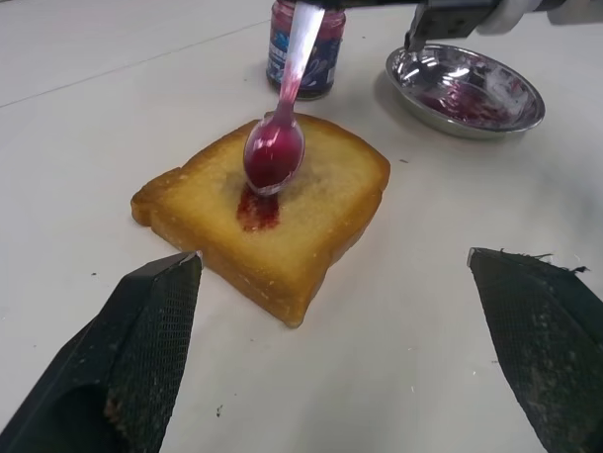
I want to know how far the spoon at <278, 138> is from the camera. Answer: I'd estimate 19.6 centimeters.
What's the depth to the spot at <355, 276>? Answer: The camera is 21.7 centimeters from the spot at <355, 276>.
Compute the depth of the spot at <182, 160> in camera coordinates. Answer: 25.9 centimeters.
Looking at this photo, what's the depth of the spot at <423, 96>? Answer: Somewhere near 35.1 centimeters.
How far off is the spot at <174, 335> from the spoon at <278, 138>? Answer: Looks like 13.2 centimeters.
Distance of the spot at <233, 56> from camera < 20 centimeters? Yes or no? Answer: no
